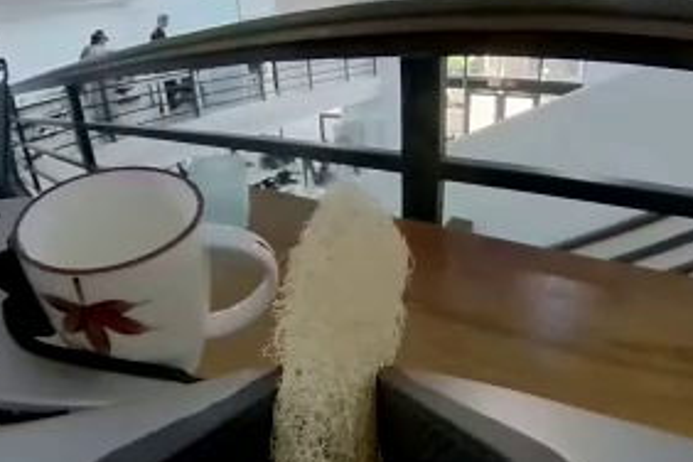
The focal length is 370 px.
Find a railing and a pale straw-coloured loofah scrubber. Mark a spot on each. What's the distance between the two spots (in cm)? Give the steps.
Railing: pixel (470, 30), depth ≈ 43.1 cm
Pale straw-coloured loofah scrubber: pixel (340, 301), depth ≈ 10.0 cm
Gap in the image plane ≈ 27.3 cm
Depth gap = 43.1 - 10.0 = 33.1 cm
Straight-line distance = sqrt(gap in the image plane^2 + depth gap^2) = sqrt(27.3^2 + 33.1^2) = 42.9 cm
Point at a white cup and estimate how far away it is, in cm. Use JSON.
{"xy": [116, 244], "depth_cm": 15.2}
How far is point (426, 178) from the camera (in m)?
0.518
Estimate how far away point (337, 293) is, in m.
0.101
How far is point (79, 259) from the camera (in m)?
0.139
